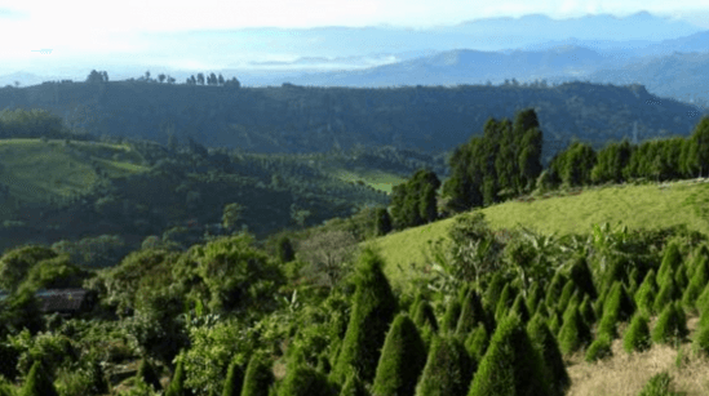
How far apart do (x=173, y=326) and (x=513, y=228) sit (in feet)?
130

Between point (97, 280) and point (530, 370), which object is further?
point (97, 280)

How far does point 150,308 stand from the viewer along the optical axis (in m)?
34.9

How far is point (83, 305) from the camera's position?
6063 centimetres

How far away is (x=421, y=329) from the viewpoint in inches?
958

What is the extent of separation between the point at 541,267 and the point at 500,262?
553cm

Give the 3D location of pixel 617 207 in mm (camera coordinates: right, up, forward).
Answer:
(23617, -818, 65267)

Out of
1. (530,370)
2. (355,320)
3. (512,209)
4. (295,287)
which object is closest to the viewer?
(530,370)

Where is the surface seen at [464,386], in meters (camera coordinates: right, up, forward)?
(1.83, -3.14, 12.07)

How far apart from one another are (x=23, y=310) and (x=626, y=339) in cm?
3705

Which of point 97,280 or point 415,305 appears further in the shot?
point 97,280

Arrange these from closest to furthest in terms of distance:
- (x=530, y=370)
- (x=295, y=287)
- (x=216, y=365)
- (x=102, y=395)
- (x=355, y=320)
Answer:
(x=530, y=370), (x=355, y=320), (x=216, y=365), (x=102, y=395), (x=295, y=287)

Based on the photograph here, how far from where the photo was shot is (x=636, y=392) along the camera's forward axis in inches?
601

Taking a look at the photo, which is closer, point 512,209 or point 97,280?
point 97,280

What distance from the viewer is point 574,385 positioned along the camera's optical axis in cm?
1970

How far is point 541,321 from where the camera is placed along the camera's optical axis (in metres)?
21.6

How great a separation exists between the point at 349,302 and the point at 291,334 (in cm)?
545

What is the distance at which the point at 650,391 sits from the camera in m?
13.7

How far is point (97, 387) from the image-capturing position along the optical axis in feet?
113

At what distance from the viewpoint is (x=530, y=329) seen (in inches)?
876

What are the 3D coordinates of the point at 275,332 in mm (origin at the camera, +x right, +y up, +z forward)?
(-3562, -6075, 32814)

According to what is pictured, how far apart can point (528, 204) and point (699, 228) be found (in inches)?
780

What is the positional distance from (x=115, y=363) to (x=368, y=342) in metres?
28.4
